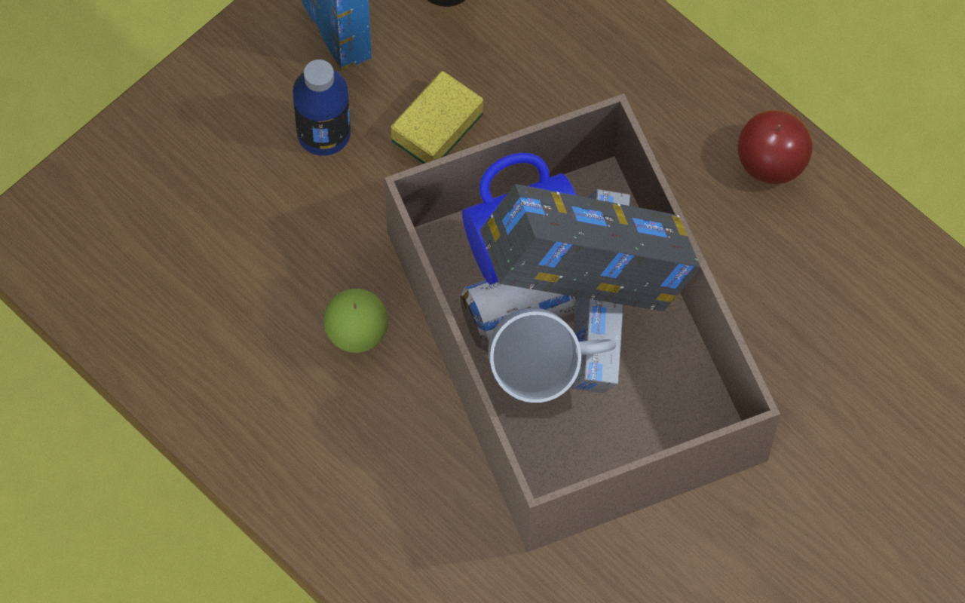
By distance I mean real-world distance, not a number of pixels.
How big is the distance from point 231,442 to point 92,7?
120.0 cm

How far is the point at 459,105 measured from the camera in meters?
2.99

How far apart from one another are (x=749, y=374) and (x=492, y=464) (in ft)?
0.88

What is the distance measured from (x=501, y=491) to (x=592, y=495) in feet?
0.41

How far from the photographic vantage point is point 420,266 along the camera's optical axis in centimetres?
283.0

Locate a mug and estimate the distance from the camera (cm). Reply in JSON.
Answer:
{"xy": [538, 354], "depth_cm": 281.7}

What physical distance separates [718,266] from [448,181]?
0.964ft

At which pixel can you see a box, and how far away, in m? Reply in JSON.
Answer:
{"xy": [589, 248], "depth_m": 2.710}

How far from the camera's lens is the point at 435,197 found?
291.8 centimetres

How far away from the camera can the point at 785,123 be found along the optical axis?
9.645 ft

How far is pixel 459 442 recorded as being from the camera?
9.383ft

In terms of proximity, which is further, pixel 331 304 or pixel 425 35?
pixel 425 35

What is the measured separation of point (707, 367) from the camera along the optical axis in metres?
2.90

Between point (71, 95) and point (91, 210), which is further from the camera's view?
point (71, 95)

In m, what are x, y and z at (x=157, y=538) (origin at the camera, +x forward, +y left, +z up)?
(3.563, 0.404, -0.295)

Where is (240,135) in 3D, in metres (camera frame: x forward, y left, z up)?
(3.008, 0.254, 0.175)

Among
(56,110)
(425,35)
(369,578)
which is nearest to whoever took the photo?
(369,578)

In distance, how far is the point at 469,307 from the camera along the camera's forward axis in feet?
9.37

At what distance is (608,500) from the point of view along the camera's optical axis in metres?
2.77
